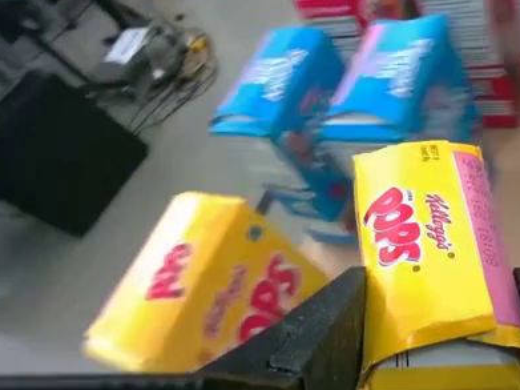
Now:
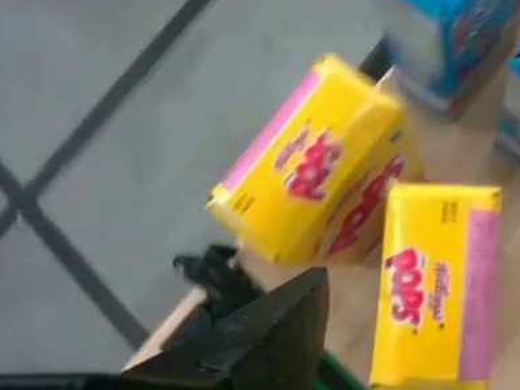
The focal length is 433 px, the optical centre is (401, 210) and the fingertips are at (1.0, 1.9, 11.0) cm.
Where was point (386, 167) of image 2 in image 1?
[268, 271]
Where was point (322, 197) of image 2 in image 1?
[180, 294]
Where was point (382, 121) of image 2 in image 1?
[226, 214]
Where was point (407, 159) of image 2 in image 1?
[300, 267]
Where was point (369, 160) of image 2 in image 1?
[228, 256]
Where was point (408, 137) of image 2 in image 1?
[281, 238]
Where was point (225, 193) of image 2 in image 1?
[96, 328]
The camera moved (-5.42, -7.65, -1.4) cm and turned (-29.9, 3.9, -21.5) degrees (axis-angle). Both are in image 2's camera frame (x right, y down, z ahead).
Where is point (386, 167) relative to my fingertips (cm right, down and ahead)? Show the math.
In image 1: (268, 271)
Lens distortion: small
Corrected for the turn = (268, 271) rotated by (29.9, -3.9, 21.5) degrees = (251, -29)
Parallax in y = -29 - 167 = -196 px
Pixels from centre = -29 - 210 = -239 px
Depth = (focal length * move down - pixels from centre * move ahead) / parallax = (433 * (-7.65) - (-239) * (-1.4)) / (-196) = (-3312.45 - 334.6) / (-196) = -3647.05 / (-196) = 18.6 cm
Right of the camera = (x - centre x) * depth / focal length = (386 - 401) * 18.6 / 433 = -0.6 cm
Down from the camera = (y - centre y) * depth / focal length = (167 - 210) * 18.6 / 433 = -1.8 cm
Offset = (right, down, depth) - fingertips = (-0.6, -1.8, 18.6) - (1.0, 1.9, 11.0) = (-1.6, -3.7, 7.6) cm
Between the fingers? no
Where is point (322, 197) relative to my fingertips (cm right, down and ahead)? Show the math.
In image 1: (180, 294)
Lens distortion: small
Corrected for the turn = (180, 294) rotated by (29.9, -3.9, 21.5) degrees = (147, -43)
Parallax in y = -43 - 197 = -240 px
Pixels from centre = -43 - 210 = -253 px
Depth = (focal length * move down - pixels from centre * move ahead) / parallax = (433 * (-7.65) - (-253) * (-1.4)) / (-240) = (-3312.45 - 354.2) / (-240) = -3666.65 / (-240) = 15.3 cm
Right of the camera = (x - centre x) * depth / focal length = (322 - 401) * 15.3 / 433 = -2.8 cm
Down from the camera = (y - centre y) * depth / focal length = (197 - 210) * 15.3 / 433 = -0.5 cm
Offset = (right, down, depth) - fingertips = (-2.8, -0.5, 15.3) - (1.0, 1.9, 11.0) = (-3.8, -2.4, 4.3) cm
Between the fingers? no
